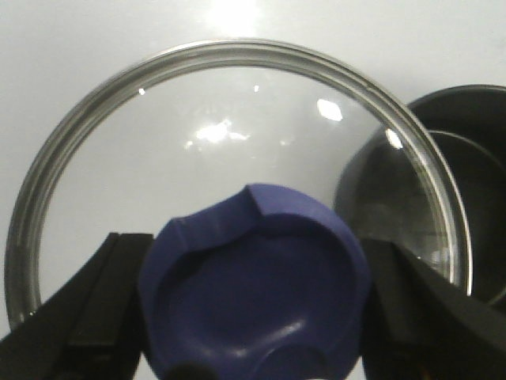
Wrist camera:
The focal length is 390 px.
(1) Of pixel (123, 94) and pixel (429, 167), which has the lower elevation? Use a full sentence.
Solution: Of pixel (123, 94) and pixel (429, 167), pixel (429, 167) is lower.
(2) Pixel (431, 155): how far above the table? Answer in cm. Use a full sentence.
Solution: Relative to the table, the height of pixel (431, 155) is 14.2 centimeters.
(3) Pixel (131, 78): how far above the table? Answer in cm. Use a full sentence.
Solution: Pixel (131, 78) is 16.6 centimeters above the table.
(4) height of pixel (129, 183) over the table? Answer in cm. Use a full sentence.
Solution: Pixel (129, 183) is 1.6 centimeters above the table.
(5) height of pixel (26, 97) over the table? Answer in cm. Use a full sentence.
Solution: Relative to the table, the height of pixel (26, 97) is 0.0 centimeters.
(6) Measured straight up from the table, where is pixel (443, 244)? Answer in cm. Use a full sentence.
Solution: Pixel (443, 244) is 13.9 centimeters above the table.
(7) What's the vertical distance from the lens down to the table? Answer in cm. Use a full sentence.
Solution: The camera is 32.5 centimeters above the table.
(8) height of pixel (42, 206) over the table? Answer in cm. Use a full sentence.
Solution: Measured up from the table, pixel (42, 206) is at 17.0 centimeters.
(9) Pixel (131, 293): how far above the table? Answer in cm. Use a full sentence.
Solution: Measured up from the table, pixel (131, 293) is at 23.8 centimeters.
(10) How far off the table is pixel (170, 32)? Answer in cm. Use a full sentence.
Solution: Relative to the table, the height of pixel (170, 32) is 0.0 centimeters.
